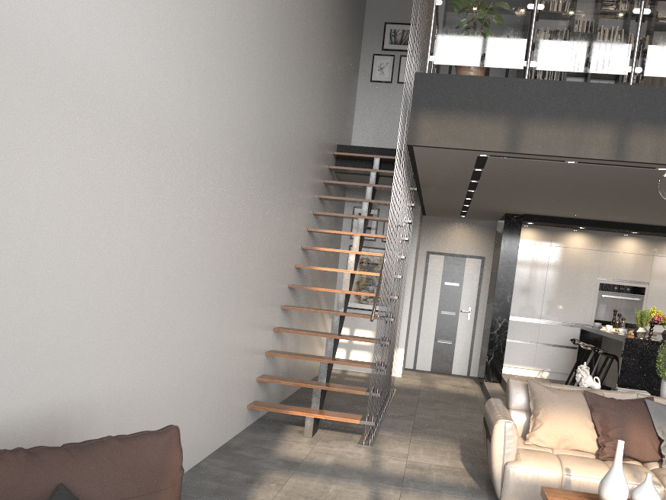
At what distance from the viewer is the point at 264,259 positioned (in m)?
6.12

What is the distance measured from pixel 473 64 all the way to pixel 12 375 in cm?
460

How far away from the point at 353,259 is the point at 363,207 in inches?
38.3

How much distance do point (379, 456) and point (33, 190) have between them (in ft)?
12.4

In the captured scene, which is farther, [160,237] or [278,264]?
[278,264]

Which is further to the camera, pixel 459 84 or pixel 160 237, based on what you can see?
pixel 459 84

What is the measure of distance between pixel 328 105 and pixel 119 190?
18.0ft

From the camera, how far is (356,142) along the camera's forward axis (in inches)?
418

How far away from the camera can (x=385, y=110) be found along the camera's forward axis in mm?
10584

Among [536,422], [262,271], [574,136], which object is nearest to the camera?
[536,422]

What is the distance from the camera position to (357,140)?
10.6 m

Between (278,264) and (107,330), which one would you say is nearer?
(107,330)

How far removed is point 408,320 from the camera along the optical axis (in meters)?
10.7

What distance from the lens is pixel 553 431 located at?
15.6ft

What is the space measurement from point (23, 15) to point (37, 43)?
11 cm

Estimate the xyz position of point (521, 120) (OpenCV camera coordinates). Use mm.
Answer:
(1561, -1059, 5733)

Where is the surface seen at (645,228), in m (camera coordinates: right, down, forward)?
(4.42, -0.29, 9.58)

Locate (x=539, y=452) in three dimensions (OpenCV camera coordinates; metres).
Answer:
(1.45, 1.42, 4.56)

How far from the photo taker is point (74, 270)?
9.73ft

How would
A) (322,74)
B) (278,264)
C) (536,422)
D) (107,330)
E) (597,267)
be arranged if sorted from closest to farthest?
1. (107,330)
2. (536,422)
3. (278,264)
4. (322,74)
5. (597,267)

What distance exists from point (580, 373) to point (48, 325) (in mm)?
4265

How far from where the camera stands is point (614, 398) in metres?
5.06

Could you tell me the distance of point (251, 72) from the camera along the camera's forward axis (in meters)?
5.30
